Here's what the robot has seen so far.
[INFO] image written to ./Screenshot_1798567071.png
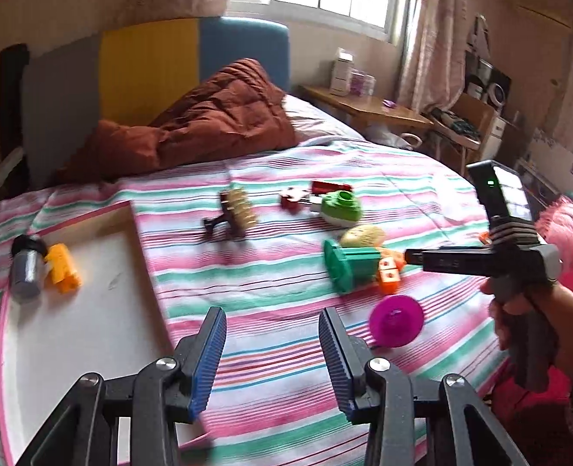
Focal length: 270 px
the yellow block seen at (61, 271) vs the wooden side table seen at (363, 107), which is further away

The wooden side table.

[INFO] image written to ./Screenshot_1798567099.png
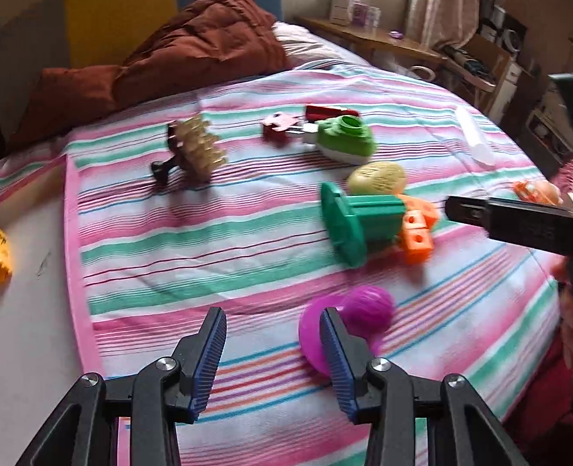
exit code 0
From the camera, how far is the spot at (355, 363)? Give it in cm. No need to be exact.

Roughly 8 cm.

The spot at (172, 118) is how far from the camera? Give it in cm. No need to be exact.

Roughly 30 cm.

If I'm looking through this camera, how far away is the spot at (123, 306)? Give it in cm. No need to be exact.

Roughly 15 cm.

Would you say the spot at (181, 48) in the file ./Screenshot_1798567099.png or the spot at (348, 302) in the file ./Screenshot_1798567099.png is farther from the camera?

The spot at (181, 48) in the file ./Screenshot_1798567099.png.

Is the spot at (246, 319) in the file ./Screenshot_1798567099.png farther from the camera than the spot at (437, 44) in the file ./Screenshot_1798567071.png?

No.

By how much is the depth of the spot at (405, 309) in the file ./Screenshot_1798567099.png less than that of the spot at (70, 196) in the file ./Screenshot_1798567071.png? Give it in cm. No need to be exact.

18 cm.

